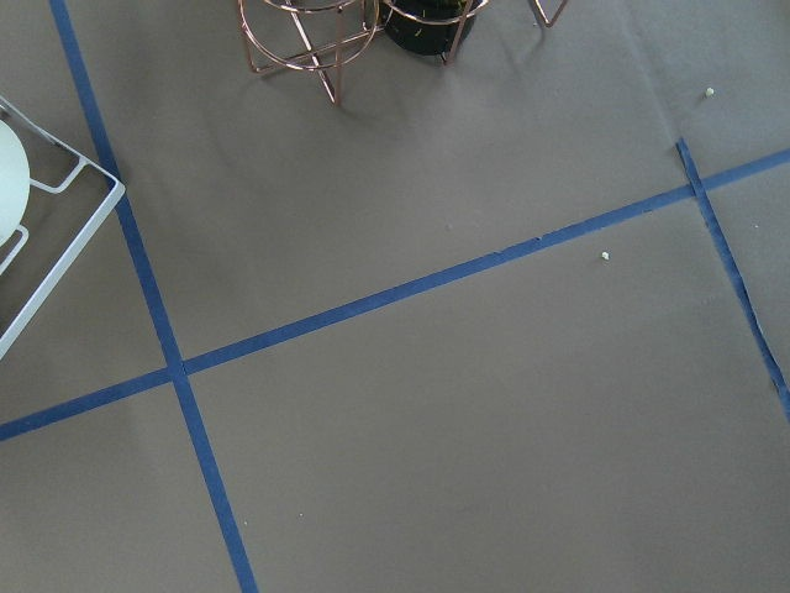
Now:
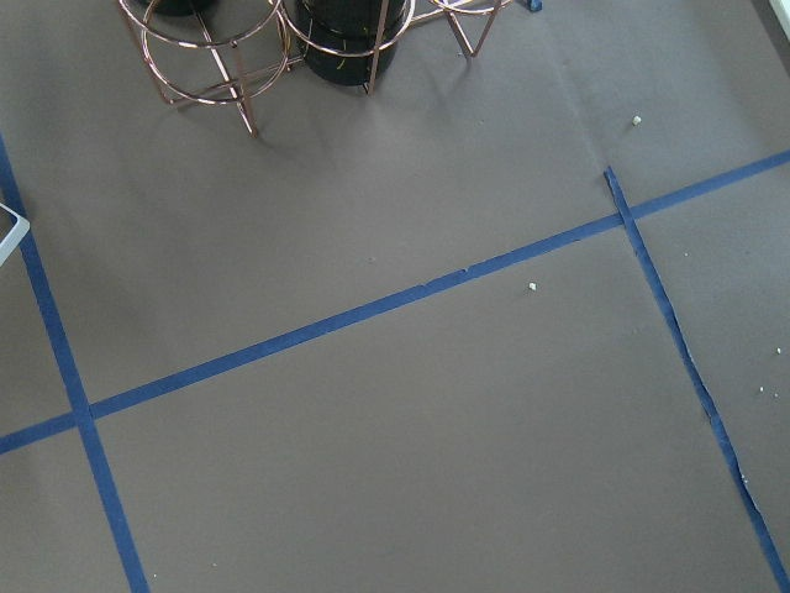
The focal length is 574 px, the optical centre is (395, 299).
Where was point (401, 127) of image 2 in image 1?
[478, 97]
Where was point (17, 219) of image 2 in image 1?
[116, 183]
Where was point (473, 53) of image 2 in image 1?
[548, 24]
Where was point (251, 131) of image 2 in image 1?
[333, 100]
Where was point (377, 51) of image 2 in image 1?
[463, 19]
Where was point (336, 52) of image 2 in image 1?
[420, 20]
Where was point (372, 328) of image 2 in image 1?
[448, 293]
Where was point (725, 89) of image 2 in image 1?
out of view
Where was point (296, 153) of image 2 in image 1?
[376, 122]
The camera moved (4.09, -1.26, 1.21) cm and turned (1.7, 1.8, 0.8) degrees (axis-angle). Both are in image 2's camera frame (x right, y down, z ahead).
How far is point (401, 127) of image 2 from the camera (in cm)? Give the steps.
In image 1: (478, 97)
Lens distortion: small
Corrected for the turn = (478, 97) rotated by (-1.7, -1.8, -0.8) degrees = (456, 116)
Disparity in x = 456 - 401 = 55 px
Pixels from centre = 456 - 395 = 61 px
Depth = (focal length × move right - pixels from centre × move ahead) / disparity = (574 × 4.09 - 61 × 1.21) / 55 = (2347.66 - 73.81) / 55 = 2273.85 / 55 = 41.3 cm
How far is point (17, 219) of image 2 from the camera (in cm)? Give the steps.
In image 1: (116, 183)
Lens distortion: small
Corrected for the turn = (116, 183) rotated by (-1.7, -1.8, -0.8) degrees = (93, 203)
Disparity in x = 93 - 17 = 76 px
Pixels from centre = 93 - 395 = -302 px
Depth = (focal length × move right - pixels from centre × move ahead) / disparity = (574 × 4.09 - (-302) × 1.21) / 76 = (2347.66 - (-365.42)) / 76 = 2713.08 / 76 = 35.7 cm
